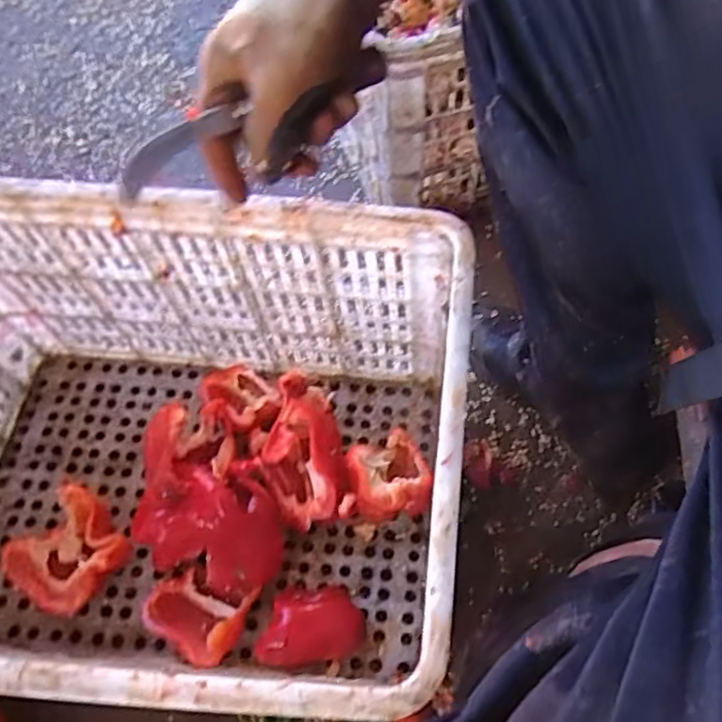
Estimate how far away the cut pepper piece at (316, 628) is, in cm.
55.9
